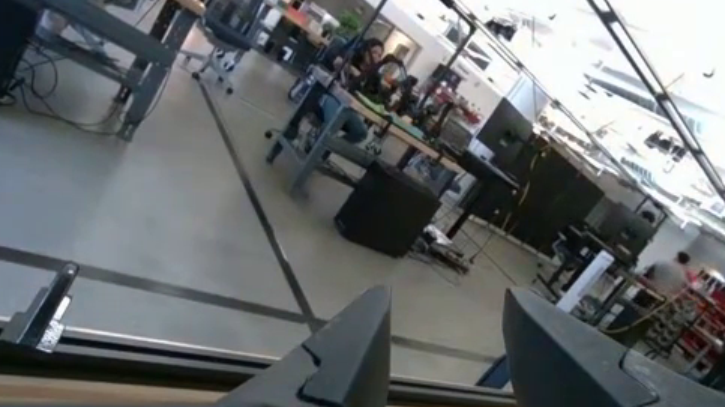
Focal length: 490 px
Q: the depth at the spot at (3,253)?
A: I'd estimate 152 centimeters.
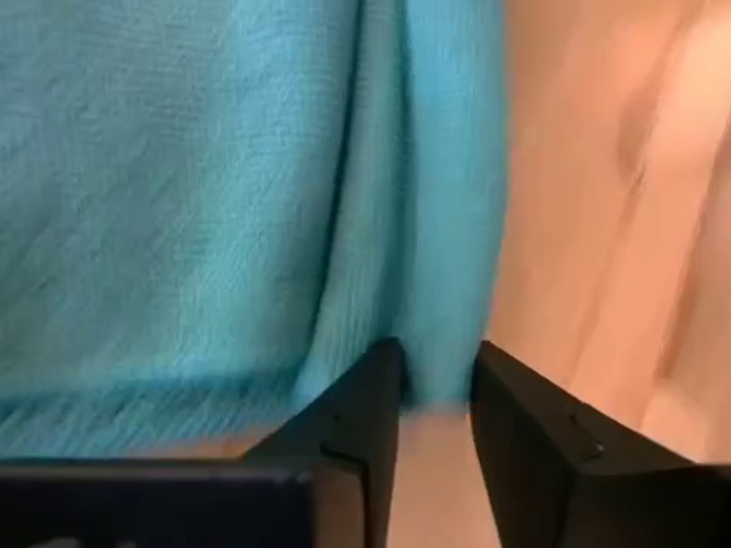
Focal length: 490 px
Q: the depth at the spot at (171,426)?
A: I'd estimate 10 centimeters.
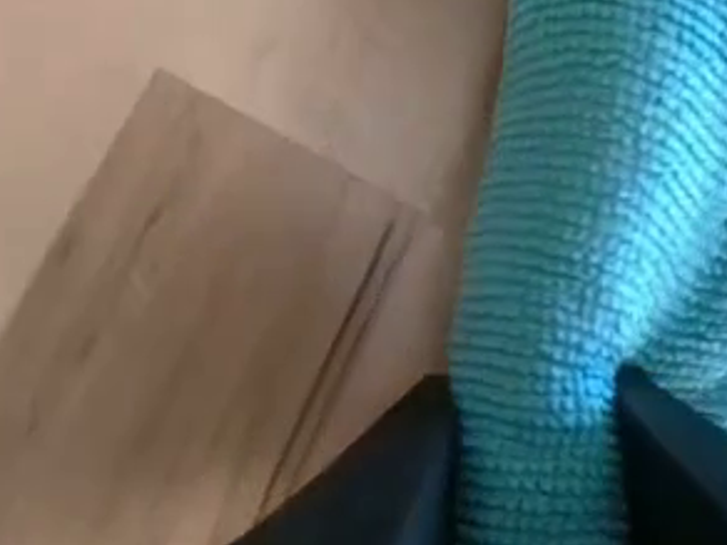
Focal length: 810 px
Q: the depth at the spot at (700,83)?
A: I'd estimate 10 centimeters.
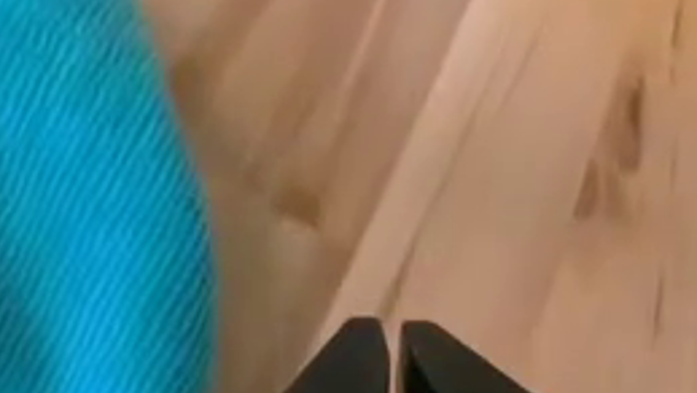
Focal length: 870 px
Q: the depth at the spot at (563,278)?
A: I'd estimate 21 centimeters.
